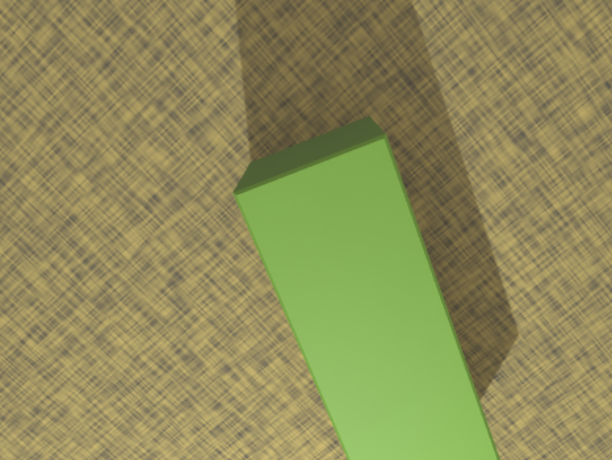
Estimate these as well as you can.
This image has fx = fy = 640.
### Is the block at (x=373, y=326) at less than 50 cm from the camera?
yep

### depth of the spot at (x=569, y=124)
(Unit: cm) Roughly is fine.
The depth of the spot at (x=569, y=124) is 29 cm.

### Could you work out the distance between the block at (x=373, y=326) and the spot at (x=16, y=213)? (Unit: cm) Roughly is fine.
The direct distance between the block at (x=373, y=326) and the spot at (x=16, y=213) works out to 18 cm.

